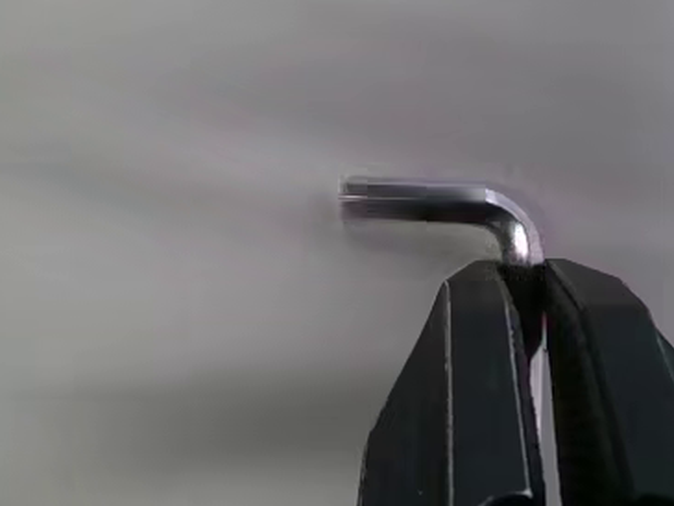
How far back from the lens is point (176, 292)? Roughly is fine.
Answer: 10 cm
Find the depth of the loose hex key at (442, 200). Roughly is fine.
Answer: 11 cm
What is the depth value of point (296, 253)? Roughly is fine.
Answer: 11 cm
